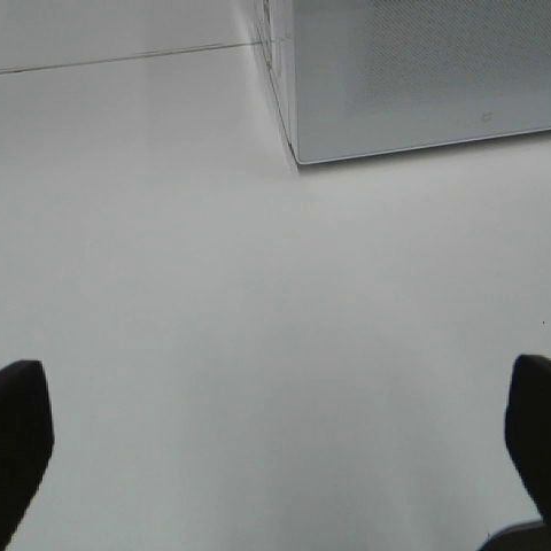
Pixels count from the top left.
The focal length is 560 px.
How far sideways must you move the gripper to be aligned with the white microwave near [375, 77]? Right by 7.9 cm
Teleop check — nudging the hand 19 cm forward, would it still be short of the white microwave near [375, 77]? Yes
